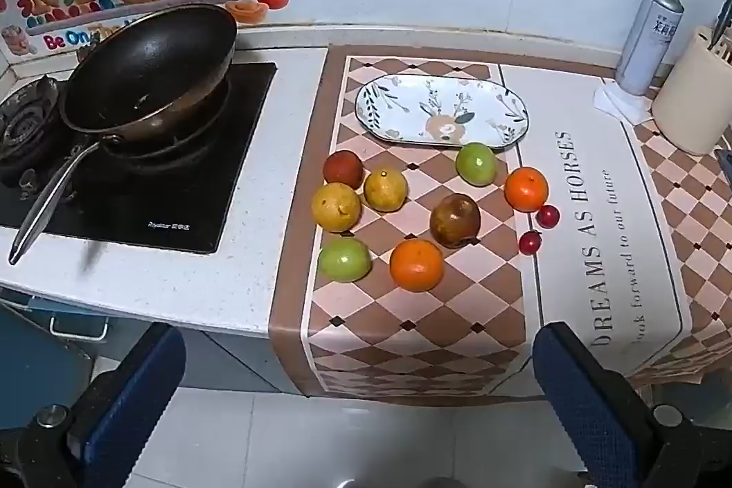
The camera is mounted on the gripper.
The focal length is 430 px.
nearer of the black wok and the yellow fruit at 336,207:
The yellow fruit.
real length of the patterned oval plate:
28.3 cm.
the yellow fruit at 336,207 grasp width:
6.1 cm.
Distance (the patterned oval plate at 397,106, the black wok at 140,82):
46.3 cm.
